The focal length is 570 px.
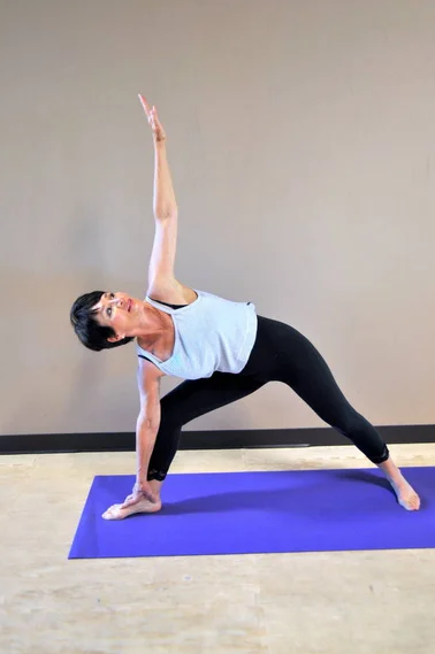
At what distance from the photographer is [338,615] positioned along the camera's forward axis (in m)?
1.70

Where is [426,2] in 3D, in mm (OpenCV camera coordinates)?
(1000, -1553, 2693)

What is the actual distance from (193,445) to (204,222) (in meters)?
1.17

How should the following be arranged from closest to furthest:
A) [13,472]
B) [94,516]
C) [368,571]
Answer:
[368,571]
[94,516]
[13,472]

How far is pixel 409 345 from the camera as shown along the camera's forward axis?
9.72ft

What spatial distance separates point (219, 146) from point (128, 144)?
1.45ft

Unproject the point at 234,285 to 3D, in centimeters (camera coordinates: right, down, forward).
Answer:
(8, -21, 288)

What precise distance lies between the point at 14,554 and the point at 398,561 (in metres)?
1.36

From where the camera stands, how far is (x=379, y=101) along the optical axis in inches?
108

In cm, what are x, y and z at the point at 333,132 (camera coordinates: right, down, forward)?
(57, -95, 277)

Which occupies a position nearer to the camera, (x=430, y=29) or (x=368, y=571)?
(x=368, y=571)

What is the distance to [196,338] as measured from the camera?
6.81 ft

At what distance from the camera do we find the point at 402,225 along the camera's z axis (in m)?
2.86

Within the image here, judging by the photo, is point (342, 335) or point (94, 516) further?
point (342, 335)

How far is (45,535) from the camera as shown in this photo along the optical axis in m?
2.18

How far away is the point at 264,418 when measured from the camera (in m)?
3.00

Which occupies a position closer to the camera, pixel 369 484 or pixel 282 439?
pixel 369 484

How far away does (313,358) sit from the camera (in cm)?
225

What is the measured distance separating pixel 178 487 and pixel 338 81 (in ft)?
6.81

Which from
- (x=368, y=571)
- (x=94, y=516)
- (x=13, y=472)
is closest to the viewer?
(x=368, y=571)

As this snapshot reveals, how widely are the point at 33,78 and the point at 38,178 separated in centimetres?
47

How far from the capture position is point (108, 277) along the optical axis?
112 inches

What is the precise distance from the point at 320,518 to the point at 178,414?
697 mm
